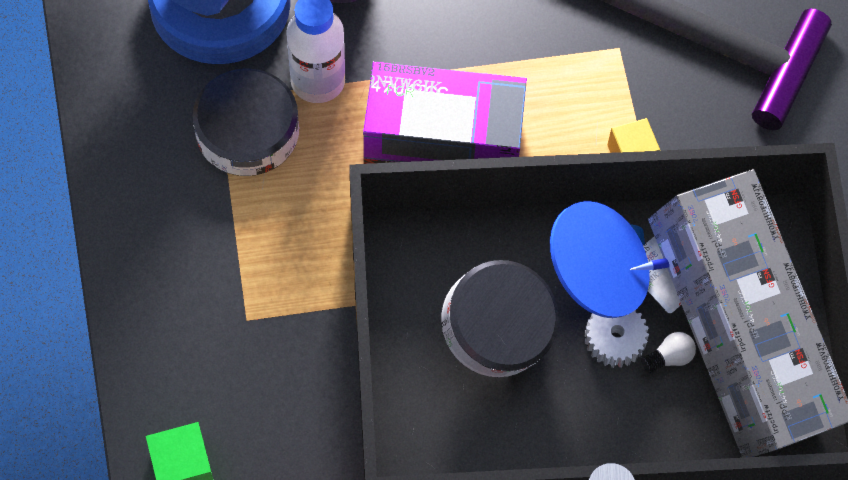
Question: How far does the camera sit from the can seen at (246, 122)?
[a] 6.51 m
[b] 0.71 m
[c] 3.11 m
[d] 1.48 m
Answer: d

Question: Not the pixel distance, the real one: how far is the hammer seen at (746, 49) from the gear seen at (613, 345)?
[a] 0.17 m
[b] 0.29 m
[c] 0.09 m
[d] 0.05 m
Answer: b

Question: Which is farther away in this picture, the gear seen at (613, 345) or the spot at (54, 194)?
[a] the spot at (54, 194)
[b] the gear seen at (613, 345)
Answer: a

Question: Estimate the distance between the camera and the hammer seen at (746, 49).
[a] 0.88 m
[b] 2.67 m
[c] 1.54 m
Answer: c

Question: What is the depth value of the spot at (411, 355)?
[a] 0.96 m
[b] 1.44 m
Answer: b

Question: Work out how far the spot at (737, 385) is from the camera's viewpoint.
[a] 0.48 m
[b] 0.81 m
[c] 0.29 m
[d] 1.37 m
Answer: d

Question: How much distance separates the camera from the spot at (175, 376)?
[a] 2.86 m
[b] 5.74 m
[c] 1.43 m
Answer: c

